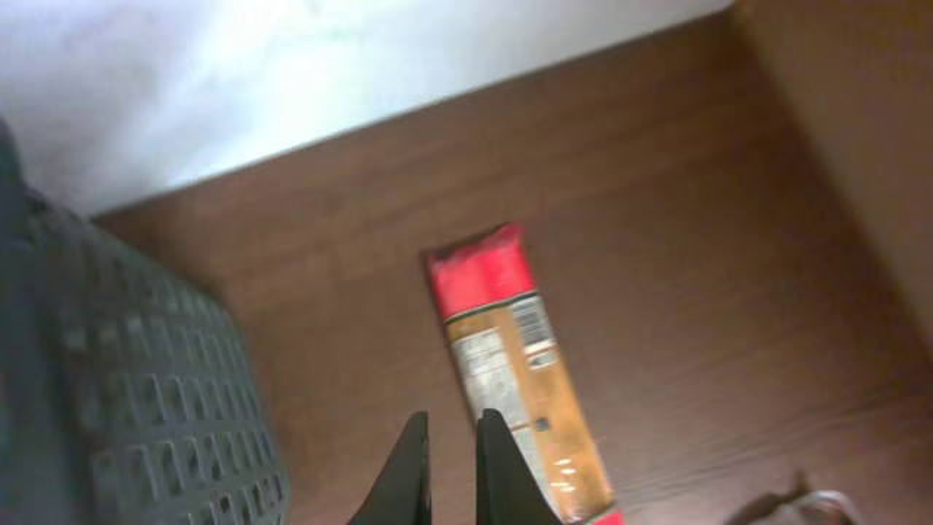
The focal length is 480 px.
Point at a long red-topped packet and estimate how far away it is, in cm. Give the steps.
Pixel: (500, 334)
Edges: (471, 407), (567, 373)
Apparent span = sqrt((567 - 471)^2 + (407 - 373)^2) = 102 px
Physical span: about 8.5 cm
Distance from the camera = focal length * physical span / apparent span = 480 * 8.5 / 102 = 40.0 cm
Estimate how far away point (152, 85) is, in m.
0.345
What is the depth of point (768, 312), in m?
0.430
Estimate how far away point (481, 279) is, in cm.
41.1
